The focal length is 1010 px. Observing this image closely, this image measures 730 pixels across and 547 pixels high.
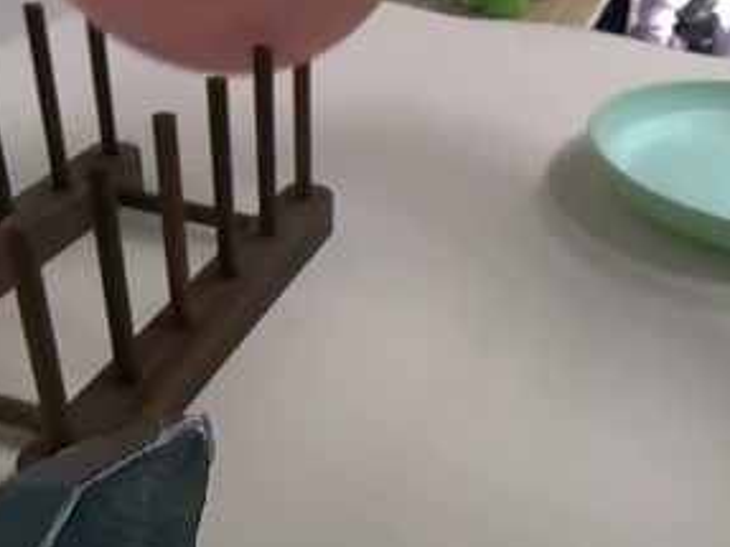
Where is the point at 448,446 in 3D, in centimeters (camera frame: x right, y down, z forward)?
(2.9, 5.9, 33.8)

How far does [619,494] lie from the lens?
0.32 m

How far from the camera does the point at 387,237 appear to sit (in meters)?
0.47

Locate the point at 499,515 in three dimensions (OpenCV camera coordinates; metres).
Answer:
(0.042, 0.076, 0.308)

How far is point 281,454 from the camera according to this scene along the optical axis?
0.33 meters

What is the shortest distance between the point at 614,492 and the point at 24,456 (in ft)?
0.60

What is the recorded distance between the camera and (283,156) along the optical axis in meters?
0.53

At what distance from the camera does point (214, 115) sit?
0.37 meters

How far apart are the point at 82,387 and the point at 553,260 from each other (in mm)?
207

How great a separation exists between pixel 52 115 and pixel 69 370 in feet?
0.41

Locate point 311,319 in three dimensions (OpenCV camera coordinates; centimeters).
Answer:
(-2.0, 1.9, 40.7)

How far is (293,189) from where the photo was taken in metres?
0.46

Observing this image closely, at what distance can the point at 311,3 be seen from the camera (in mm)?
382

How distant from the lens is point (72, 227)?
0.46m

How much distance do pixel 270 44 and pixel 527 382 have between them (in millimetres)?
161

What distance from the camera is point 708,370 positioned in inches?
14.85
